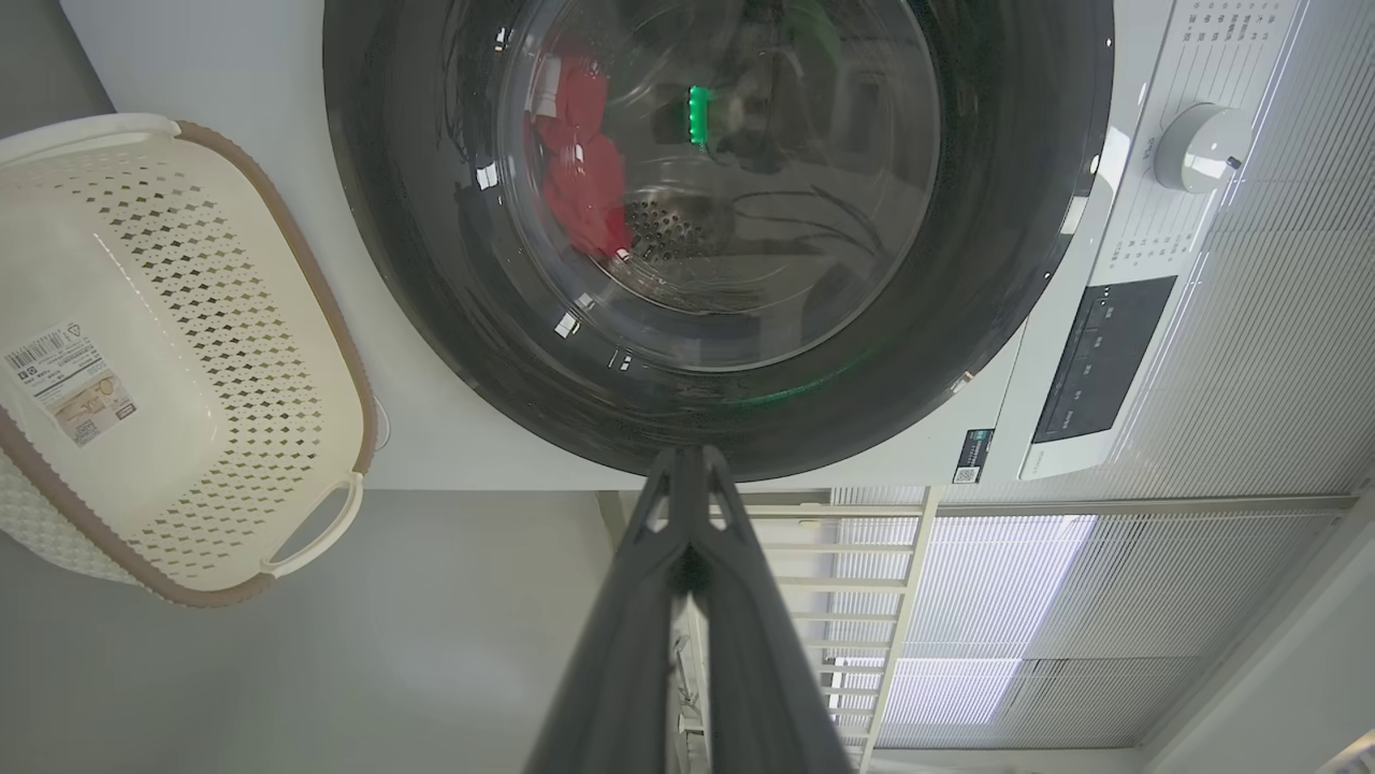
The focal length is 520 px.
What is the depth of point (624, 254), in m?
0.473
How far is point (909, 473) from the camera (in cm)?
49.8
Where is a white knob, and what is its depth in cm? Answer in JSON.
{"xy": [1205, 143], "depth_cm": 32.5}
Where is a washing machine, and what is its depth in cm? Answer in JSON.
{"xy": [790, 232], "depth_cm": 40.6}
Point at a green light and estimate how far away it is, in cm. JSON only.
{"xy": [699, 95], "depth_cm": 39.5}
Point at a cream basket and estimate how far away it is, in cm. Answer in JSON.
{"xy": [188, 426], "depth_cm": 44.9}
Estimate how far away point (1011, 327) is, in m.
0.363
